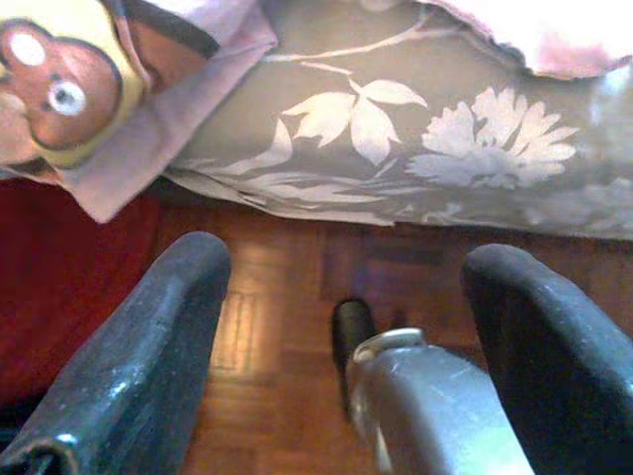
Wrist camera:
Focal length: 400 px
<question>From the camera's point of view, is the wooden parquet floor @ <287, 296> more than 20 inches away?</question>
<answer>Yes</answer>
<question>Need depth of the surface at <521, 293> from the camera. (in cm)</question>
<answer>The camera is 7.6 centimetres from the surface at <521, 293>.</answer>
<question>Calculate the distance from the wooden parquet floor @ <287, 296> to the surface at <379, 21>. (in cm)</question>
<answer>That's roughly 50.6 centimetres.</answer>
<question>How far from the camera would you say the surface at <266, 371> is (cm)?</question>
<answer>Maybe 67.0 centimetres.</answer>
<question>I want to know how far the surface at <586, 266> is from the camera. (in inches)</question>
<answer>The surface at <586, 266> sits about 25.7 inches away.</answer>
